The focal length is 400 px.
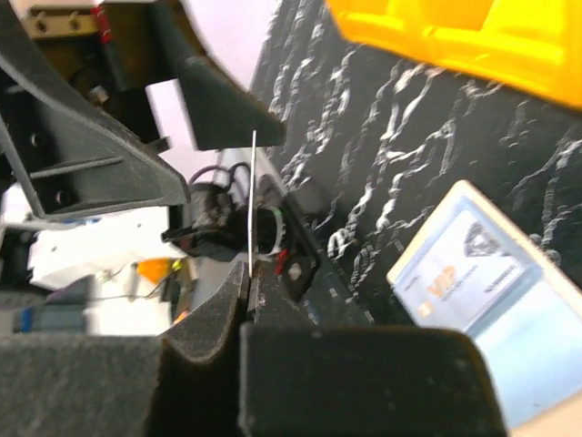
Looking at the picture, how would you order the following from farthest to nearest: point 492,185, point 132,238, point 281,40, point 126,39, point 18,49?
point 281,40 → point 132,238 → point 492,185 → point 126,39 → point 18,49

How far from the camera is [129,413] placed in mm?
29

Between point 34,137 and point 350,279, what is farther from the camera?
point 350,279

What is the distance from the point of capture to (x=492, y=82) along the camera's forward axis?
0.274 m

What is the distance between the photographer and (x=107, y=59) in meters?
0.233

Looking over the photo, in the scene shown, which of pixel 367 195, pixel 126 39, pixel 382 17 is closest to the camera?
pixel 126 39

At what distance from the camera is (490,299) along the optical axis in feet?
0.824

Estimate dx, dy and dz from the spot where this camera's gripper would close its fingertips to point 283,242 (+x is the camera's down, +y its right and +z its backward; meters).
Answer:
(0.012, 0.004, -0.356)

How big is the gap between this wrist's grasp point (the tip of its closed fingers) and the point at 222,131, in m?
0.143

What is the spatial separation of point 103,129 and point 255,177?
1.472 feet

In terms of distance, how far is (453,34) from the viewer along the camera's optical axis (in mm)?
248

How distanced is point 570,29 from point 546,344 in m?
0.160

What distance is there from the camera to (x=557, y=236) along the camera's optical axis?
23.1 centimetres

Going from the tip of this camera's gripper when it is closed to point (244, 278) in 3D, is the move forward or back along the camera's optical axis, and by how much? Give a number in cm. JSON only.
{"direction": "back", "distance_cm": 2.9}

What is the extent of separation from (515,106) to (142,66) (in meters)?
0.240

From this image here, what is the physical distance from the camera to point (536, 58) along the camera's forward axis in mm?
203

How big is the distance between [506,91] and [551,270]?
0.391ft

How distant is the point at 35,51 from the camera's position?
0.559ft

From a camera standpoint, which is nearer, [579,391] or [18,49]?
[18,49]

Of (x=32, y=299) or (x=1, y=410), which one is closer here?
(x=1, y=410)

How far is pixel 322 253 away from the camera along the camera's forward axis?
1.453 feet

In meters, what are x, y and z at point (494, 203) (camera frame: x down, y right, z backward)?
(-0.010, 0.134, -0.266)

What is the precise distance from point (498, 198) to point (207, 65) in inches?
8.19

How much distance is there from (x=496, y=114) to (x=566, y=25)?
97 millimetres

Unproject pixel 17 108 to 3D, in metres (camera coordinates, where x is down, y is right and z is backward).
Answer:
(-0.051, -0.126, -0.175)

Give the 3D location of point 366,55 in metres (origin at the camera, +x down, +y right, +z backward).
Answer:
(-0.163, 0.075, -0.400)

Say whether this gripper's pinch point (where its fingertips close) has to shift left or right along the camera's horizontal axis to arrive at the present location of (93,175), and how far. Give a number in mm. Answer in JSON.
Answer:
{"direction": "left", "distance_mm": 82}
